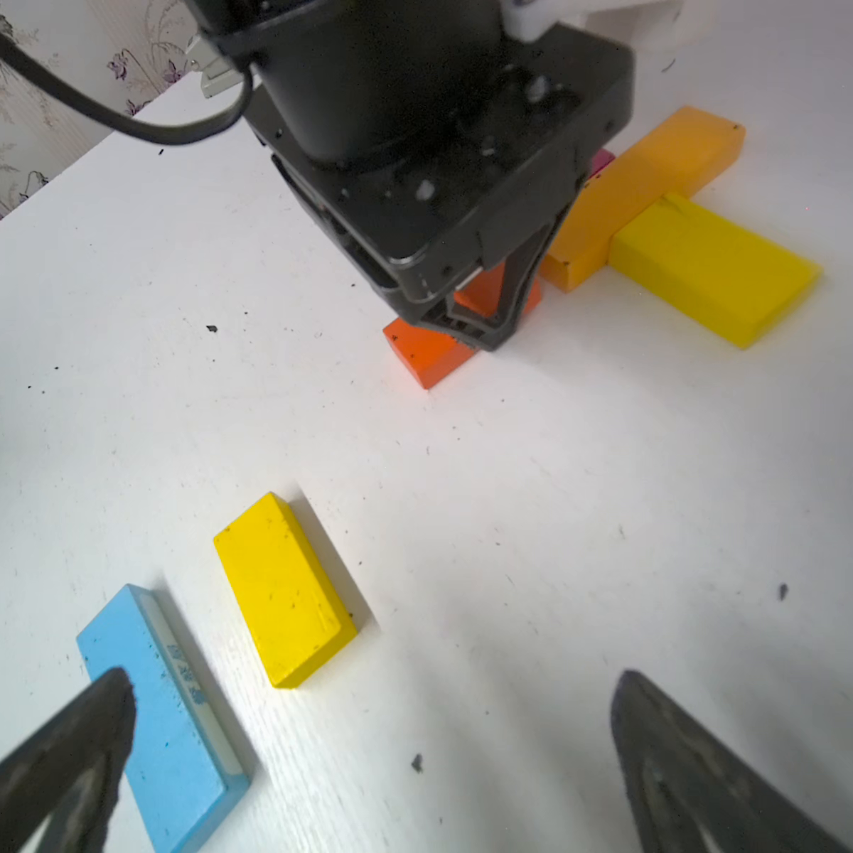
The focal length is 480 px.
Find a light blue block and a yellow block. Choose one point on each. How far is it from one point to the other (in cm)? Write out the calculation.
Light blue block: at (189, 783), depth ≈ 15.2 cm
Yellow block: at (298, 617), depth ≈ 16.4 cm
Offset in the image plane ≈ 5.6 cm
Depth offset = 16.4 − 15.2 = 1.2 cm
Distance = √(offset in the image plane² + depth offset²) = √(5.6² + 1.2²) = 5.7 cm
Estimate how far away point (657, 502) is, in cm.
15.5
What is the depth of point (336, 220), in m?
0.13
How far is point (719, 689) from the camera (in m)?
0.13
